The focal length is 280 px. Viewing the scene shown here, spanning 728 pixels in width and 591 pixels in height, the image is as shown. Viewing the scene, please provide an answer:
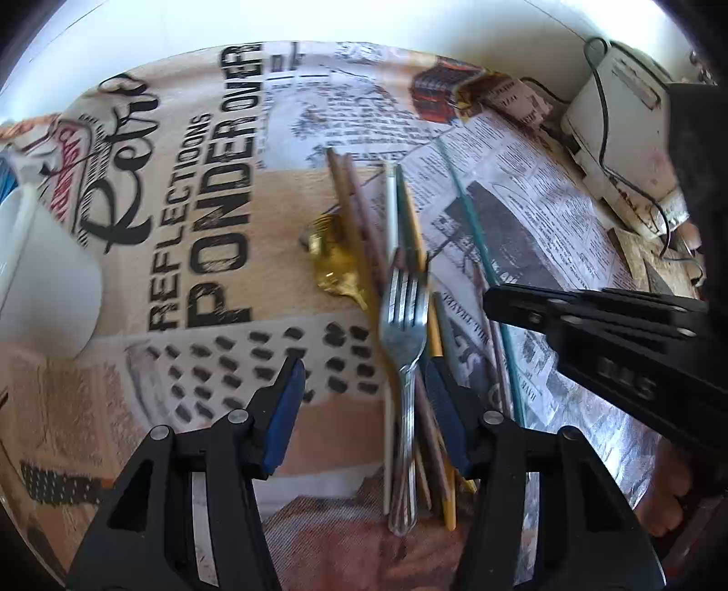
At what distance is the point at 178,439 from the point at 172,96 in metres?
0.327

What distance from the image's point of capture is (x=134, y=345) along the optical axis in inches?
4.85

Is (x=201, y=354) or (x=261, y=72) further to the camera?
(x=261, y=72)

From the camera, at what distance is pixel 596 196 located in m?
0.256

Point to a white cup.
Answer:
(41, 273)

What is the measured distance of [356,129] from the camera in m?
0.209

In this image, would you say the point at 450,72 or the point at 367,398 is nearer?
the point at 367,398

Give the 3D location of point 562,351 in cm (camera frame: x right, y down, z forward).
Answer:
(6.1, 1.8, 7.0)

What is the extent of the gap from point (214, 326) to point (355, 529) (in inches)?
5.39

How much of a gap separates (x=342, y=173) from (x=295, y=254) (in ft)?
0.214

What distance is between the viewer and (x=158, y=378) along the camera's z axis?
0.121 metres

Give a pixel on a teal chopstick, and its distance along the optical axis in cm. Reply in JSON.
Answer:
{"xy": [478, 246], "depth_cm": 18.4}

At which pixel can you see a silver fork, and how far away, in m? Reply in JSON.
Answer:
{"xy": [403, 332], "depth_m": 0.140}

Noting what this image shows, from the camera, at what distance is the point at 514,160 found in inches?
9.49

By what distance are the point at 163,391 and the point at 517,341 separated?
0.221 m

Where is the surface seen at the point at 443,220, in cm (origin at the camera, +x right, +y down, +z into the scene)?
(5.5, -5.1, 18.7)

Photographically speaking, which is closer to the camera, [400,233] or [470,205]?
[400,233]

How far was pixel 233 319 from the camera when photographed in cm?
14.2

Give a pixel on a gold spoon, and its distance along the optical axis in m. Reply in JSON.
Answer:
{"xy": [335, 259], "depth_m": 0.153}

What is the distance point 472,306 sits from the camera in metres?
0.167

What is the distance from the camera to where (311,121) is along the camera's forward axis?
20.6 centimetres
